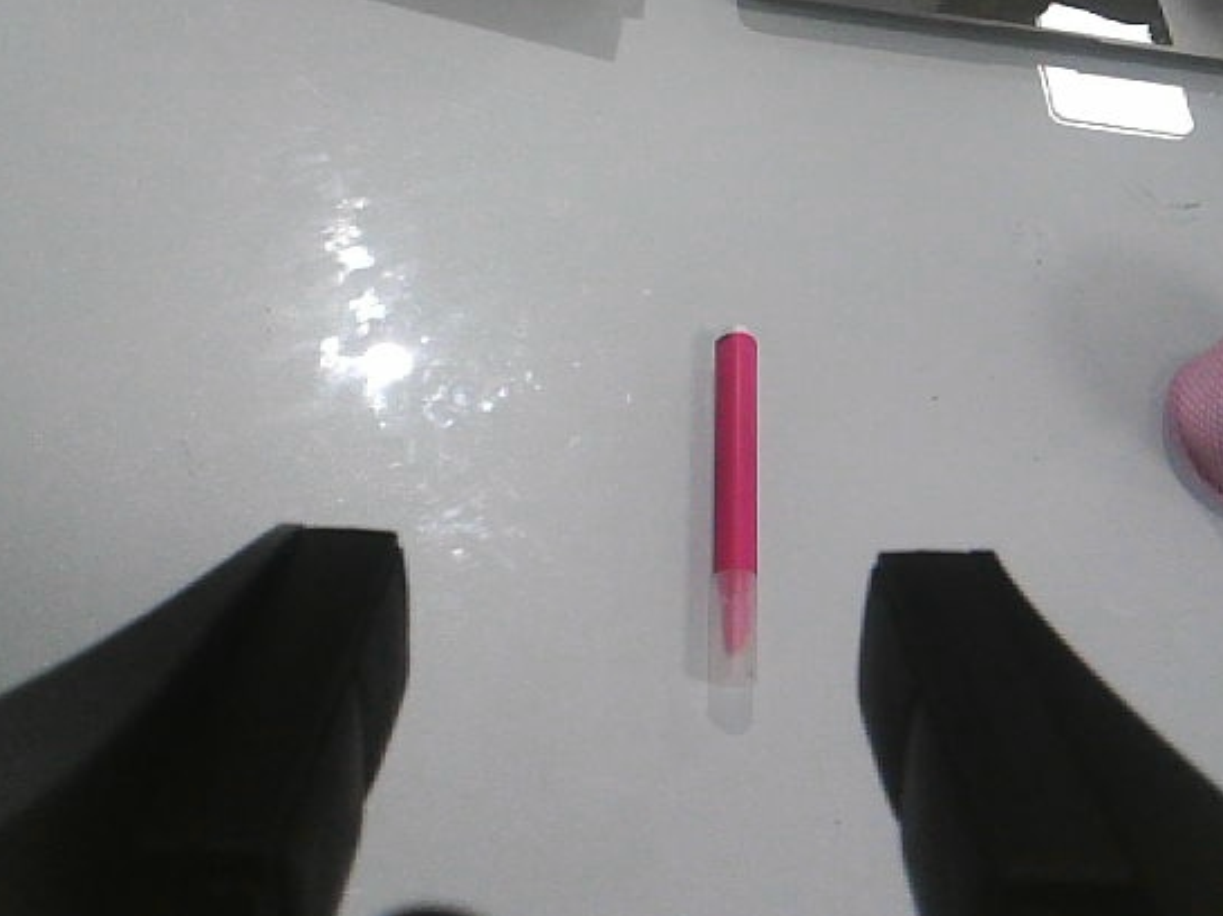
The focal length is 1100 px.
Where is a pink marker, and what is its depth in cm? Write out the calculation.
Pixel: (735, 350)
Endpoints: (733, 332), (733, 684)
Size in the image = 684 − 332 = 352 px
True size ≈ 12.6 cm
Distance from the camera = focal length × true size ÷ size in the image = 1100 × 12.6 ÷ 352 = 39.4 cm
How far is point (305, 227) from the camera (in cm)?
41.3
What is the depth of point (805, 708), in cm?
35.8
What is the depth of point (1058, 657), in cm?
9.5
